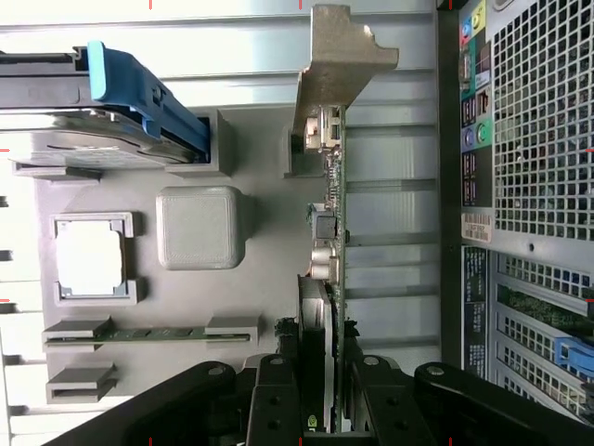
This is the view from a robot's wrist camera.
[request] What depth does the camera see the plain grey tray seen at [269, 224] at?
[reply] about 26.4 centimeters
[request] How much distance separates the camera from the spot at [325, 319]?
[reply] about 12.6 centimeters
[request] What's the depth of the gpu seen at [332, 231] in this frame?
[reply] about 13.9 centimeters
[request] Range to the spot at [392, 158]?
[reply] about 26.6 centimeters
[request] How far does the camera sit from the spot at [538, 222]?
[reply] about 17.6 centimeters
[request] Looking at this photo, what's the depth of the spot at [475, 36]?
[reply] about 22.5 centimeters
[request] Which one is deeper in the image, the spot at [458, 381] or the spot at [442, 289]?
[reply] the spot at [442, 289]
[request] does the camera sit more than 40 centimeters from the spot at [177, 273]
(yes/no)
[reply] no
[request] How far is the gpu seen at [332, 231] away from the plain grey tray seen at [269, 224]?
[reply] about 13.0 centimeters
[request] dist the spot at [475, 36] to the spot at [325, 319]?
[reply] about 20.7 centimeters
